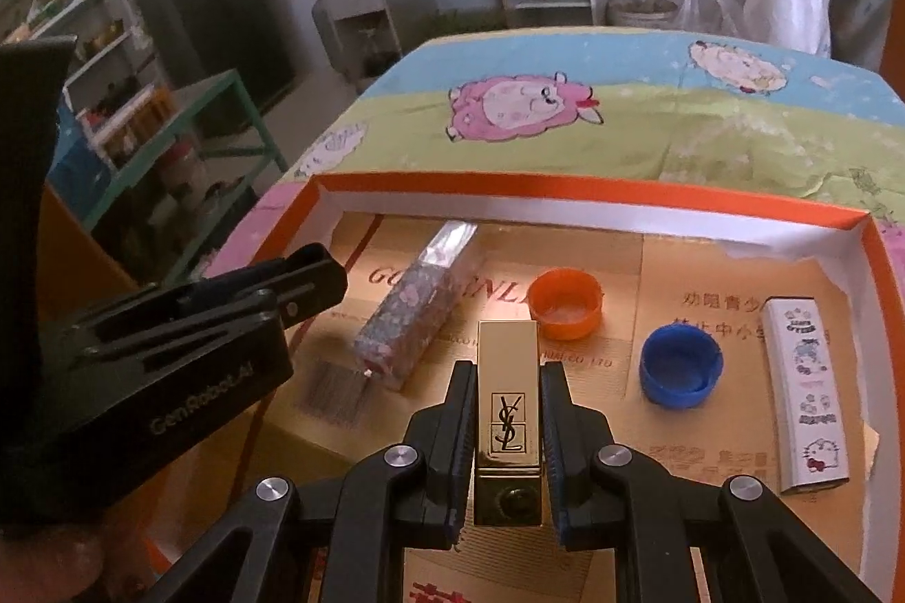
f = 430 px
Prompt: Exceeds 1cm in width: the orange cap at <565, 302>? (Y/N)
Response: Y

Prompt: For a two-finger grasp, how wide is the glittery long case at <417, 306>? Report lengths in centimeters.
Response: I'd say 3cm.

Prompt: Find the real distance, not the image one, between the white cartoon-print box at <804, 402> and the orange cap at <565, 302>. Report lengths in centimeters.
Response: The distance is about 10cm.

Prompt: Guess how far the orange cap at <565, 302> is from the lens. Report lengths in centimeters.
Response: It's roughly 18cm from the lens.

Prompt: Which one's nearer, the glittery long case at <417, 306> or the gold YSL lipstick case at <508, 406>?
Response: That would be the gold YSL lipstick case.

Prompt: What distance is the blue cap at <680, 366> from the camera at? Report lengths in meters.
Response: Approximately 0.14m.

